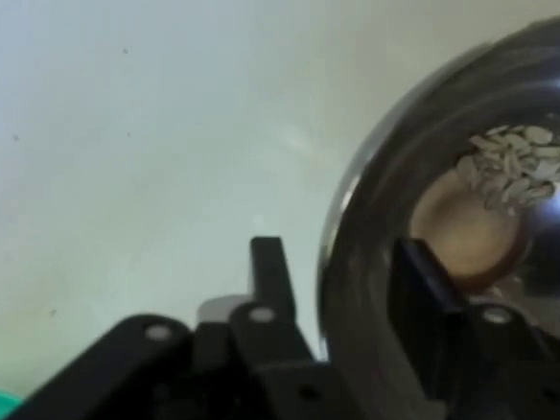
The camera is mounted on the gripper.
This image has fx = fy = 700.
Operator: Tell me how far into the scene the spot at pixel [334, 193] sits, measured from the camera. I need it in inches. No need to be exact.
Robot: 8 inches
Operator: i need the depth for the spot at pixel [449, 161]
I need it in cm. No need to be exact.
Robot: 20 centimetres
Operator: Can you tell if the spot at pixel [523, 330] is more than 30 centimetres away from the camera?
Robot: no
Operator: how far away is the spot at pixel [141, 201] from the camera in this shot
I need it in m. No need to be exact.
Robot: 0.20 metres
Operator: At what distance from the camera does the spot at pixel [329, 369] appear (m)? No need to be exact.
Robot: 0.11 metres
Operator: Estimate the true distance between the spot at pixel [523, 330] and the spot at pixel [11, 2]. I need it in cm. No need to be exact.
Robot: 15 centimetres
